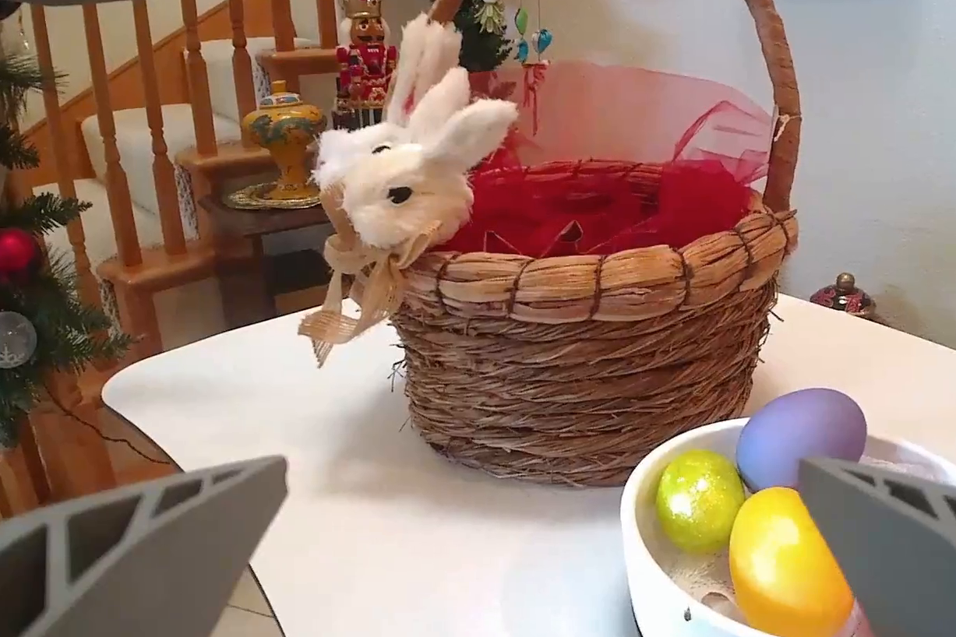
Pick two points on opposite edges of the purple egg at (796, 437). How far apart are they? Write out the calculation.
True size ≈ 5.2 cm
Edge pixels: (736, 464), (861, 409)
Apparent size = √((861 − 736)² + (464 − 409)²) = 137 px
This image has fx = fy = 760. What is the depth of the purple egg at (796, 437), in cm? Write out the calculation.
Distance = focal length × true size / apparent size = 760 × 5.2 / 137 = 28.8 cm
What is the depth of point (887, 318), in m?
1.596
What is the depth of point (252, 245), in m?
1.410
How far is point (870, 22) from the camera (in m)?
1.474
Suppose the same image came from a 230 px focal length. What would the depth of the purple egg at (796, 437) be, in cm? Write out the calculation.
Distance = focal length × true size / apparent size = 230 × 5.2 / 137 = 8.7 cm
